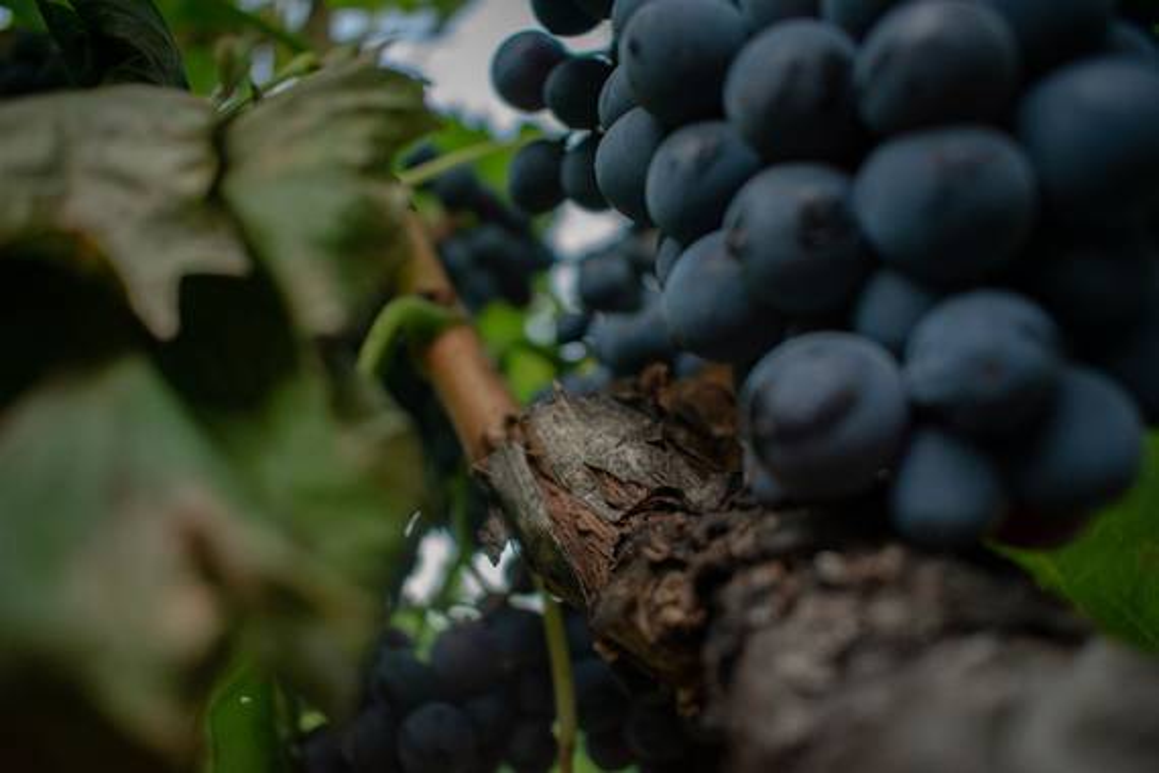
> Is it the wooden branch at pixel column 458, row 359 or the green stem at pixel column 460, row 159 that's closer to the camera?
the wooden branch
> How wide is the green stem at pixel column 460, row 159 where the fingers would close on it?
around 0.1 in
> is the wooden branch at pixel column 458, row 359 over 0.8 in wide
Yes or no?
no
